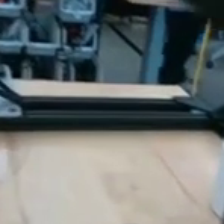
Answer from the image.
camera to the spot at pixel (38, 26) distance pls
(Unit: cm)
228.8 centimeters.
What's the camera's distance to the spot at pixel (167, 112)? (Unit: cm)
71.1 centimeters.
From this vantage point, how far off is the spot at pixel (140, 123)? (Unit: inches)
27.0 inches.
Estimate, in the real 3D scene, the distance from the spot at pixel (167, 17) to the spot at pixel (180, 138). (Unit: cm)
199.6 centimeters.
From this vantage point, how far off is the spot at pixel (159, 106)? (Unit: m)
0.737 meters.
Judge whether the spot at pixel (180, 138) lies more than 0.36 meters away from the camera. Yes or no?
Yes.
